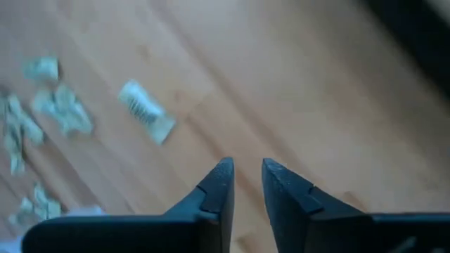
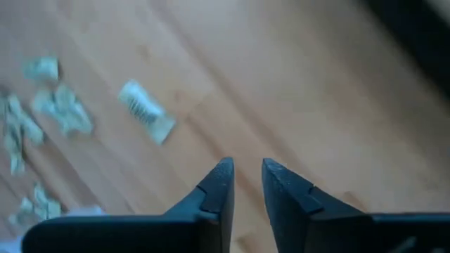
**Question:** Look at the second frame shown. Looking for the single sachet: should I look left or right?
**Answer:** Left

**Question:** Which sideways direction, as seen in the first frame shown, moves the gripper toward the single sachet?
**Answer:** Left

